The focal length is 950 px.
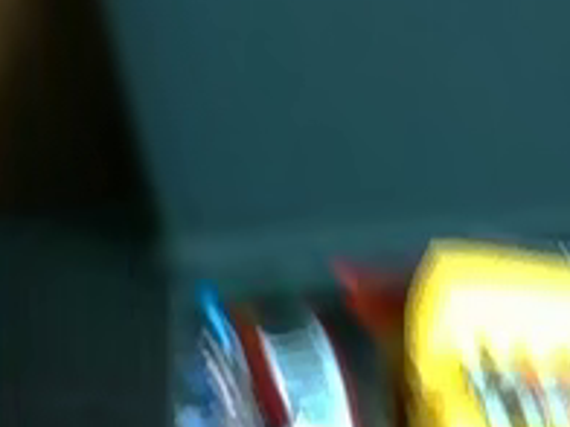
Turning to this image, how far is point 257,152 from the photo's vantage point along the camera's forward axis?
167 mm

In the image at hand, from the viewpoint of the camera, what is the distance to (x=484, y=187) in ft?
0.681

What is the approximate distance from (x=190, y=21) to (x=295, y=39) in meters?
0.024

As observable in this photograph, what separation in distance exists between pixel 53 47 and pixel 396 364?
0.348 feet

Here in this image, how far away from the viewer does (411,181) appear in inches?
7.58

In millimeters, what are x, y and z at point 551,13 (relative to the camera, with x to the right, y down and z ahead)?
(61, -49, 246)

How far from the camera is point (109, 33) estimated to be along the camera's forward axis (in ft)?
0.516

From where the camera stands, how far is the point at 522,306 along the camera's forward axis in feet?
0.772

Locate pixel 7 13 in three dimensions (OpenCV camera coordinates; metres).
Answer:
(-0.063, -0.046, 0.208)

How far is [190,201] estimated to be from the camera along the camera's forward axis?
153mm

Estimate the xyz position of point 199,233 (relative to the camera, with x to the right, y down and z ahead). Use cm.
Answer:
(-1.4, 0.3, 15.3)

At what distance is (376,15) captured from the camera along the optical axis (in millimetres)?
203

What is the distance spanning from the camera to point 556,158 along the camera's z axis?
22.8 cm

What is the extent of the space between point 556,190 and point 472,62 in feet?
0.108

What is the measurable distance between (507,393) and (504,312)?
0.018 m

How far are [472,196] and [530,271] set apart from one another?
3.8 cm

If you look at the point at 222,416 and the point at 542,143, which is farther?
the point at 542,143

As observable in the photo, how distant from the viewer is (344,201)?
17.8 centimetres

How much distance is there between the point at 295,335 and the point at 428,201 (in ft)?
0.124
